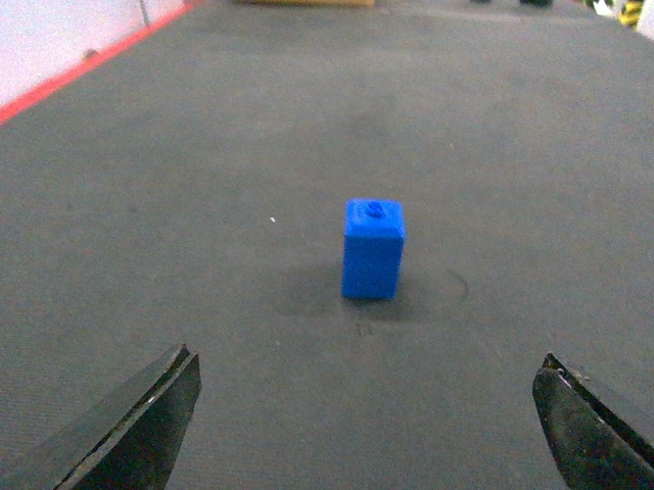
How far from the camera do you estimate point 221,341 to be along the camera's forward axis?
1.013 feet

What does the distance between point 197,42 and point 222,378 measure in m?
0.895

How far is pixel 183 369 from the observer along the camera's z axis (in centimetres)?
9.0

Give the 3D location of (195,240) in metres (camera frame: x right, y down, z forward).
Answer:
(-0.134, -0.014, 0.396)

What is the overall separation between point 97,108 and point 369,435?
63.9cm

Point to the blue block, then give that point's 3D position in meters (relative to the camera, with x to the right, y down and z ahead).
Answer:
[374, 249], at (0.029, -0.004, 0.308)

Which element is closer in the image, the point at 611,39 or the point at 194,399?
the point at 194,399

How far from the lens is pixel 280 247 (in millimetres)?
390

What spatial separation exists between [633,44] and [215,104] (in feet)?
3.377

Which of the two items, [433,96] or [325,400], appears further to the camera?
[433,96]

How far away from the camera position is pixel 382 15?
1.189 meters

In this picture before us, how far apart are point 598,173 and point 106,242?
57.0 cm

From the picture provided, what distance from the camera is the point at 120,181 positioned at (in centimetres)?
47.4

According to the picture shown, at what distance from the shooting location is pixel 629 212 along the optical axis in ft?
1.471

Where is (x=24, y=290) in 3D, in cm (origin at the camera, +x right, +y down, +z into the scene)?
(-26.1, 3.0, 34.4)

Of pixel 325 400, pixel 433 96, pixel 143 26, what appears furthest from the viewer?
pixel 143 26

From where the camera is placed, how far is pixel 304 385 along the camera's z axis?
28.3 centimetres

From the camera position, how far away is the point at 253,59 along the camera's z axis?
83.7 centimetres
